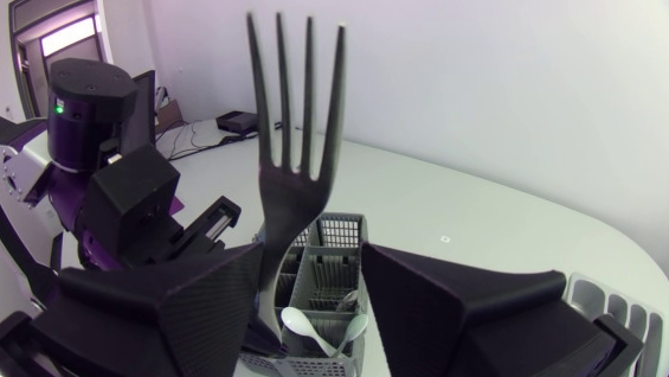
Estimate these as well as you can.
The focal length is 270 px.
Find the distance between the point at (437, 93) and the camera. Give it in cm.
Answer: 63.1
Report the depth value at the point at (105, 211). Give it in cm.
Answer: 9.0
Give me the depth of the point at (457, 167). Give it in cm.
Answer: 69.5
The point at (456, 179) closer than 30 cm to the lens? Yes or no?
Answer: no
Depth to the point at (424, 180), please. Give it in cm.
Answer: 65.7
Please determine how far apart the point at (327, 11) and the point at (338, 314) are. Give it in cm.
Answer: 80.6
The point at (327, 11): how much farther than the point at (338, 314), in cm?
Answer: 44.5
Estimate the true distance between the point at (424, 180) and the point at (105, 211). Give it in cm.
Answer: 65.7
